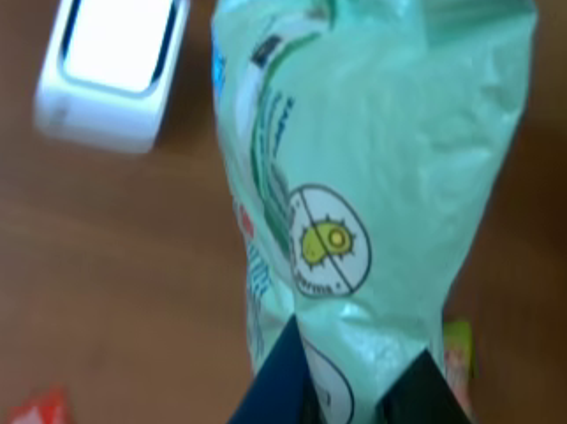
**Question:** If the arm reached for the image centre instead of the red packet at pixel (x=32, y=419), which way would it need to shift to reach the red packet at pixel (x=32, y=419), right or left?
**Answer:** Left

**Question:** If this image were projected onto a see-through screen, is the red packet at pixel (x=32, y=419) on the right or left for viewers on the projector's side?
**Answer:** Left

